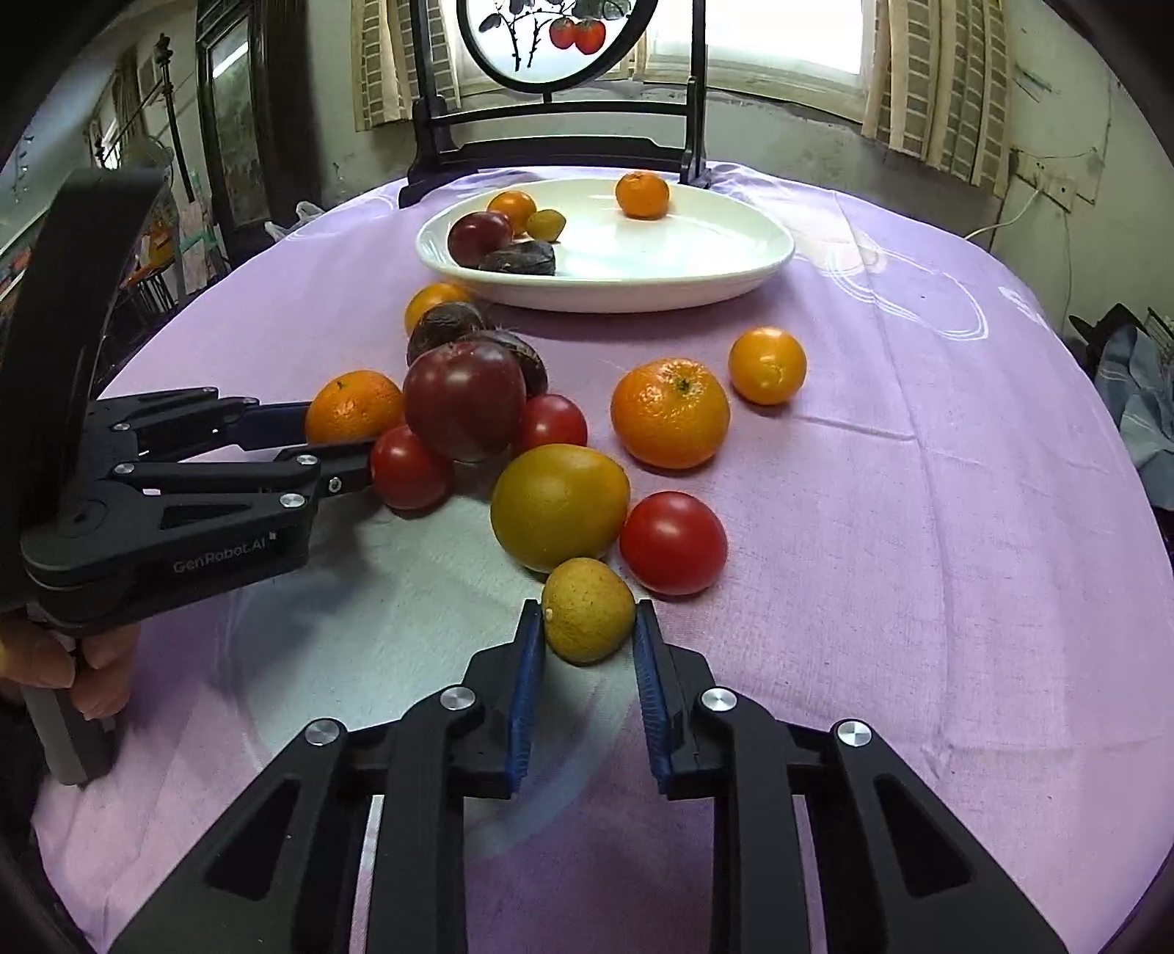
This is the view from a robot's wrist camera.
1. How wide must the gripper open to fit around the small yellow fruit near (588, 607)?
Approx. 2.5 centimeters
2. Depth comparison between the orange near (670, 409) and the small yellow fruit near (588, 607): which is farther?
The orange
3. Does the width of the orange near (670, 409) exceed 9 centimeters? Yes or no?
No
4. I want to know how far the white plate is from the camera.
Approx. 28.5 centimeters
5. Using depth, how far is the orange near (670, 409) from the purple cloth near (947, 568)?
Approx. 12.3 centimeters
